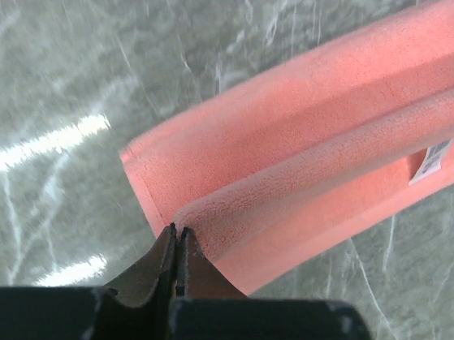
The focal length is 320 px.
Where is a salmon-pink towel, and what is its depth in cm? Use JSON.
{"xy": [257, 138], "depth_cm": 21.6}
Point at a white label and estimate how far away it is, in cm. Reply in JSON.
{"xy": [435, 153], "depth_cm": 23.0}
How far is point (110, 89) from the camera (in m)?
0.203
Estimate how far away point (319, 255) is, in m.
0.246
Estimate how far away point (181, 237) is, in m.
0.130
